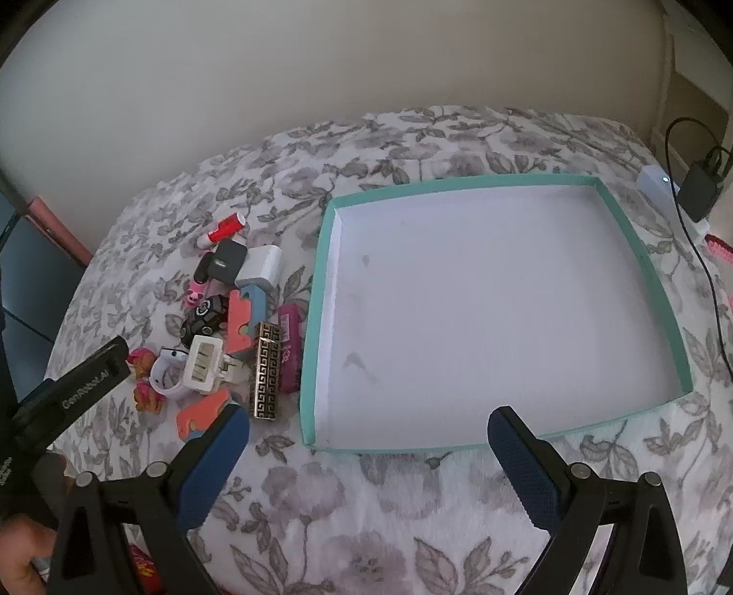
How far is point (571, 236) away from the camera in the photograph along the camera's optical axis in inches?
8.92

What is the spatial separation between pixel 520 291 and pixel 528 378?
0.071m

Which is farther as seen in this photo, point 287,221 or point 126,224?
point 126,224

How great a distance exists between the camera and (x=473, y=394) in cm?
18.5

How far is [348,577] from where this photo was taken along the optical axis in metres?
0.136

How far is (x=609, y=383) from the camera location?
0.157 meters

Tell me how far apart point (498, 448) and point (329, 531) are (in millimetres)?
147

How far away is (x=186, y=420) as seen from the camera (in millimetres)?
213

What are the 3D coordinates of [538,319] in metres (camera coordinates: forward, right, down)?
(0.199, 0.130, 0.014)

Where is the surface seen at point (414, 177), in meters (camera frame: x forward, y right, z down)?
(0.314, 0.054, -0.135)

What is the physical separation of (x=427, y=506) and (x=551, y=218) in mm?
269

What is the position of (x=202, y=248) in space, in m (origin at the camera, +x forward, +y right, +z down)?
(0.365, -0.227, -0.071)

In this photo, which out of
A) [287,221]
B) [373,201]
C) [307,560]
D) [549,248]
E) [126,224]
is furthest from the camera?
[126,224]

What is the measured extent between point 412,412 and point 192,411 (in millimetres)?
187

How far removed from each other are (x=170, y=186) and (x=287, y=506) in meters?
0.714

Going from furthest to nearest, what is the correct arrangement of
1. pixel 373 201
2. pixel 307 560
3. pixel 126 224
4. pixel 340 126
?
pixel 126 224 > pixel 340 126 > pixel 373 201 > pixel 307 560

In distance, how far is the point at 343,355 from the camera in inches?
8.96

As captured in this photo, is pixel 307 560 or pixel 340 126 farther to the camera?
pixel 340 126

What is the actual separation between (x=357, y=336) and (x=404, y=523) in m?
0.144

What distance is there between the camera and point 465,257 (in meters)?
0.244

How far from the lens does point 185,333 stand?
0.895ft

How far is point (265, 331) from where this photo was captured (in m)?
0.233

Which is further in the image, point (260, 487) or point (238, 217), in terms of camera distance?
point (238, 217)
